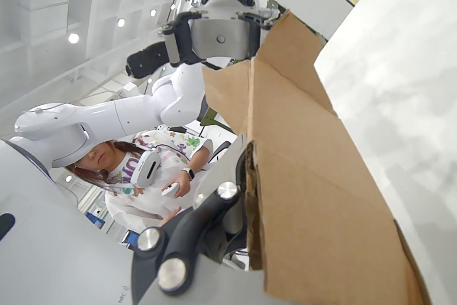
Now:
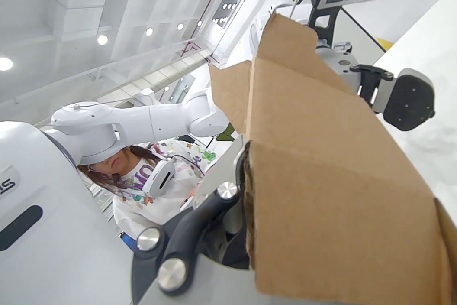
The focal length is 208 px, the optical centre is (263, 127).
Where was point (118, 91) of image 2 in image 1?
[99, 90]
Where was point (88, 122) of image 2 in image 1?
[53, 125]
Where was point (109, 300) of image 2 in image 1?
[99, 293]
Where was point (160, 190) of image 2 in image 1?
[148, 180]
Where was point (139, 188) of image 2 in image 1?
[128, 181]
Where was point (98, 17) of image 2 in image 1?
[65, 15]
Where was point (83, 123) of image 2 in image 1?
[47, 127]
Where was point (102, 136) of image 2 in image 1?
[70, 137]
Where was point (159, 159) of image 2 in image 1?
[143, 151]
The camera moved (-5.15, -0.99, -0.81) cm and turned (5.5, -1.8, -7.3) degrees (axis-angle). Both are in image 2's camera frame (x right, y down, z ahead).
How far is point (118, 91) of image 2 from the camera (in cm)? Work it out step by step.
Match in image 1: (99, 90)
Lens distortion: too large to triangulate
Depth: about 486.1 cm
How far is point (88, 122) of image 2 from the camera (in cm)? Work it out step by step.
Match in image 1: (53, 125)
Lens distortion: too large to triangulate
Depth: about 42.7 cm
